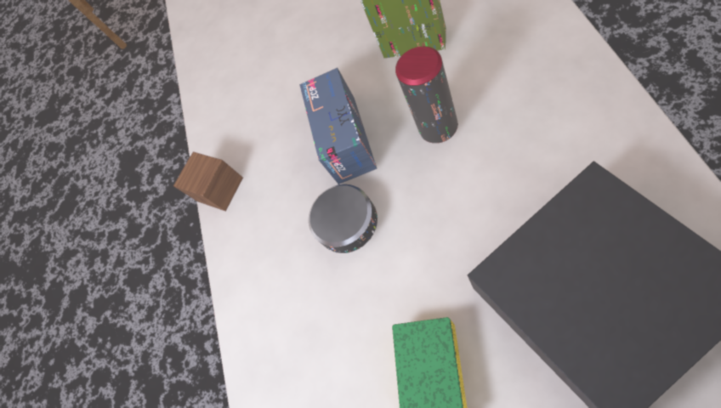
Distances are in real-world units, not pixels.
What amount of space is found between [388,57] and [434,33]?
0.083 m

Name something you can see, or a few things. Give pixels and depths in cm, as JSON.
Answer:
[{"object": "block", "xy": [209, 181], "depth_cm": 66.0}, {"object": "can", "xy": [343, 218], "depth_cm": 59.5}]

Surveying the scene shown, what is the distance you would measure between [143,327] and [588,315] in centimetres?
129.8

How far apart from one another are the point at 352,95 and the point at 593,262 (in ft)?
1.297

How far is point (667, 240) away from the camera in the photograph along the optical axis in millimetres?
448

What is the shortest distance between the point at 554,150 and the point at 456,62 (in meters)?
0.195

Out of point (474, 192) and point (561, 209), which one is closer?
point (561, 209)

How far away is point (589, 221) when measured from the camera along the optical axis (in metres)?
0.477

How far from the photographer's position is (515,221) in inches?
22.11

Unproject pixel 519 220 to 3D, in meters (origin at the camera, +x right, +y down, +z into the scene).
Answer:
(0.186, 0.019, 0.560)

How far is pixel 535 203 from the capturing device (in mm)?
563

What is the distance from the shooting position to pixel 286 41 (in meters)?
0.807

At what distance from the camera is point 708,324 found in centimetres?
41.2

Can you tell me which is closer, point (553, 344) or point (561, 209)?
point (553, 344)

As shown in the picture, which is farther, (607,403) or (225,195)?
(225,195)

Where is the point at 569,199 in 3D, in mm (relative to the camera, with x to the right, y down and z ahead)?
(214, -5, 492)

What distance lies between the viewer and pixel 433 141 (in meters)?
0.629

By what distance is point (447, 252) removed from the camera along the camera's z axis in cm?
57.2
